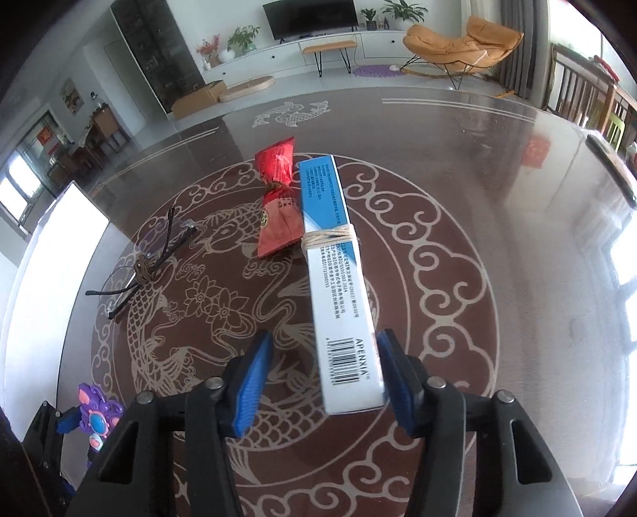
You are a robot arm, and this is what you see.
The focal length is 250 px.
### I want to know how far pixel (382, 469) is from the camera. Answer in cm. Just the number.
9.2

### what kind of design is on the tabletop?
Pale ornate scrolls and flowers in a circle

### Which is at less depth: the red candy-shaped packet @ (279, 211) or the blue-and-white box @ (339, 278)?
blue-and-white box

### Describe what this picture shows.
A two-jawed gripper with blue pads faces a blue-and-white box, a red packet and a pair of glasses on a glossy decorated table, with a living room behind.

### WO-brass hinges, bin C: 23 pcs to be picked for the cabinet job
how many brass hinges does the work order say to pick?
23 pcs

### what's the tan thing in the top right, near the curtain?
It's a tan lounge chair on thin metal legs.

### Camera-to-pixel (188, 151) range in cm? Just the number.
30.6

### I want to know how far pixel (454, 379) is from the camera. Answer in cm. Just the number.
10.7

